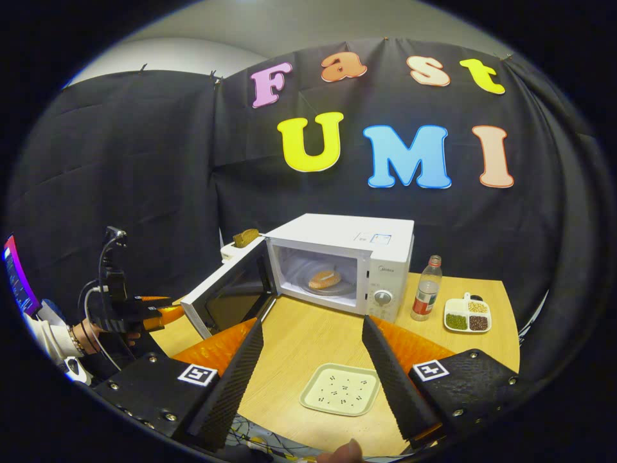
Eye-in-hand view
measured distance the brown bread roll at [325, 279] to pixel [188, 148]:
110.6 cm.
more remote of the brown bread roll at [325, 279] and the microwave at [346, 251]:
The brown bread roll.
the bottle at [425, 297] minus the pale tray at [341, 389] depth:
13.8 cm.
more distant: pixel [193, 236] or the door at [227, 292]:
Pixel [193, 236].
camera range to pixel [431, 148]:
62.4 cm.
